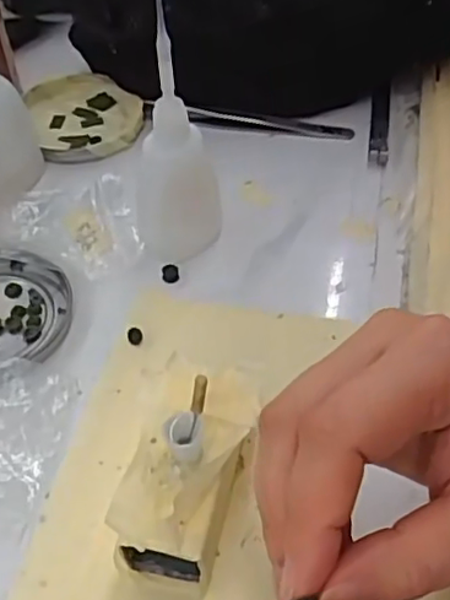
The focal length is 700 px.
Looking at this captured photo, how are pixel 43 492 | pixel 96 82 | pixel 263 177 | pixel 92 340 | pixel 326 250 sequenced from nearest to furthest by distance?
pixel 43 492 < pixel 92 340 < pixel 326 250 < pixel 263 177 < pixel 96 82

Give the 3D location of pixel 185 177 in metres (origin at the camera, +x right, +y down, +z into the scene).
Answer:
(-0.019, -0.058, 0.342)

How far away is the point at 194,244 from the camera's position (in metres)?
0.368

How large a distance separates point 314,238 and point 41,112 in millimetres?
206

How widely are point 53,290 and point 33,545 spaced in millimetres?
136

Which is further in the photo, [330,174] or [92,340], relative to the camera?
[330,174]

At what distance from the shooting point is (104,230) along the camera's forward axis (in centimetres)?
37.6

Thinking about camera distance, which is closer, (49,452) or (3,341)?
(49,452)

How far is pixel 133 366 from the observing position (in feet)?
1.053

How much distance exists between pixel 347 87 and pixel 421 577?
0.342m

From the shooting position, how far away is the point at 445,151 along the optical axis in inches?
16.29

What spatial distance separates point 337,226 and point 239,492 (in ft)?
0.549

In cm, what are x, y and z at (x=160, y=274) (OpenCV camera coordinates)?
(-3.3, -1.2, 35.6)

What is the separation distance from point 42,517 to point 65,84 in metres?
0.301

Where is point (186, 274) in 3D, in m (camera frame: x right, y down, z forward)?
(-0.019, -0.012, 0.359)

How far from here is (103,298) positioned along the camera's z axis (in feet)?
1.153

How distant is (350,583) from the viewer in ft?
0.550

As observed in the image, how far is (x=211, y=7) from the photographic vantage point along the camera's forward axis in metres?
0.430

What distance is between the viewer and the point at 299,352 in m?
0.327

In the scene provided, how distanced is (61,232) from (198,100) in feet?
0.407

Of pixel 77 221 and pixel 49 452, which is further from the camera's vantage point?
pixel 77 221

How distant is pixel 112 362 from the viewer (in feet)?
1.065

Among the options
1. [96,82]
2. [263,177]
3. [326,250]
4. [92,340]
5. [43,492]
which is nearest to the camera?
[43,492]
